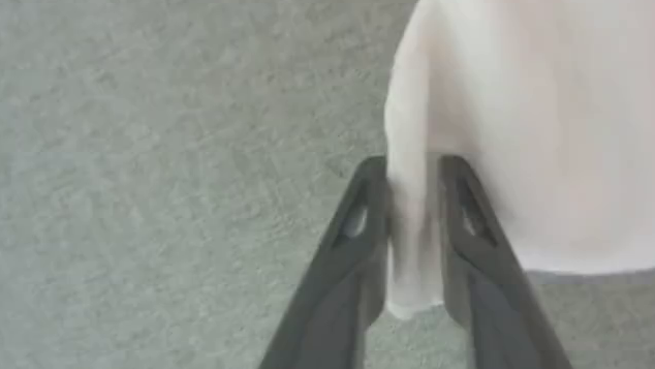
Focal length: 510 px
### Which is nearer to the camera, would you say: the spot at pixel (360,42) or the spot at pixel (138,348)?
The spot at pixel (360,42)

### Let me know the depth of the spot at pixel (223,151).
Approx. 5.8 inches

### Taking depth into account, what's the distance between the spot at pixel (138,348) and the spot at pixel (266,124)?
Approx. 3.4 inches

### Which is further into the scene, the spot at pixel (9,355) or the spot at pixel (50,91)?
The spot at pixel (9,355)

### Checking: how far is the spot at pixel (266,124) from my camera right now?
Approx. 5.6 inches

